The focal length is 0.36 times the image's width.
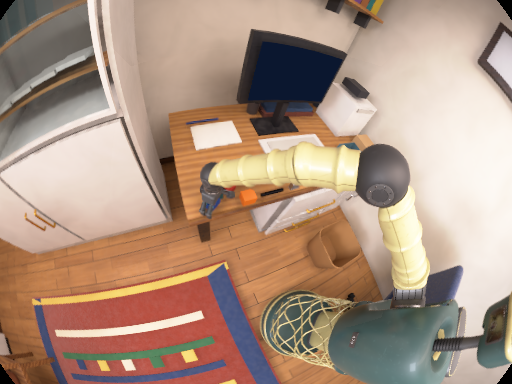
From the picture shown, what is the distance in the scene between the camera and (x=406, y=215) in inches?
10.56

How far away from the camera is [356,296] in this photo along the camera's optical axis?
4.790 ft

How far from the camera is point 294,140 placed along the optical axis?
1.103 meters

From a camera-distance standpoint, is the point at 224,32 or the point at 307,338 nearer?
the point at 224,32

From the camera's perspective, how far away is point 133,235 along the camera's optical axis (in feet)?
4.346

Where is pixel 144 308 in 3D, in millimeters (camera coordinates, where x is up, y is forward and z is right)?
(-889, 1042, -851)

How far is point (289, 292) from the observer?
1252mm

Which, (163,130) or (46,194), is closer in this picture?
(46,194)

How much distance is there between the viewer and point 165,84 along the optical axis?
104.1cm

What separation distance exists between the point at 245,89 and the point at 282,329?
1.495 m

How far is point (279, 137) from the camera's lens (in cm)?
109.6

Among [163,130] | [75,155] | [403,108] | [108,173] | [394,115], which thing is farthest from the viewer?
[163,130]

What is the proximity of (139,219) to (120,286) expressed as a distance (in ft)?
2.032

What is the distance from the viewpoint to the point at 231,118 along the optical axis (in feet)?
3.636

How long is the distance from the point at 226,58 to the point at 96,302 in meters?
2.143

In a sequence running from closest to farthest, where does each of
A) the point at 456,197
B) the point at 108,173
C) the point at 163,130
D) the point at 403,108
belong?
the point at 108,173 → the point at 456,197 → the point at 403,108 → the point at 163,130

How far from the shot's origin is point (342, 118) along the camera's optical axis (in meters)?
1.160

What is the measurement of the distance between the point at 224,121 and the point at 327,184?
92.5cm

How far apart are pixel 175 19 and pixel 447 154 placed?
1.937 m

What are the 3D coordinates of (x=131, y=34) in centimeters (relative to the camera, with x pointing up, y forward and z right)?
(71.7, 48.7, -56.6)

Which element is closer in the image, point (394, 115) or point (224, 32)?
point (224, 32)

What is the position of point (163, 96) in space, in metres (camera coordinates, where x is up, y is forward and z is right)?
(0.698, 1.117, -0.676)

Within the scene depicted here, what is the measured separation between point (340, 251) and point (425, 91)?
1.567m
